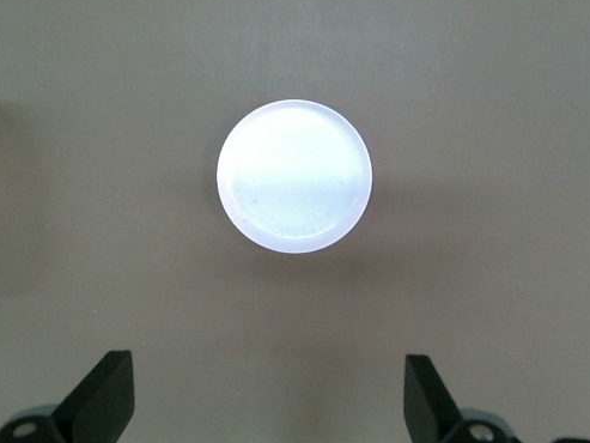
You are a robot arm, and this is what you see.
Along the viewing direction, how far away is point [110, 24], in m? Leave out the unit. 0.536
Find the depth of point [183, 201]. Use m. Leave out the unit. 0.584
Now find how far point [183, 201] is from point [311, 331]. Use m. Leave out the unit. 0.236
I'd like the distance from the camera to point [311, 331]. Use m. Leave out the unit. 0.618
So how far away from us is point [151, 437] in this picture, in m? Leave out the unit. 0.669
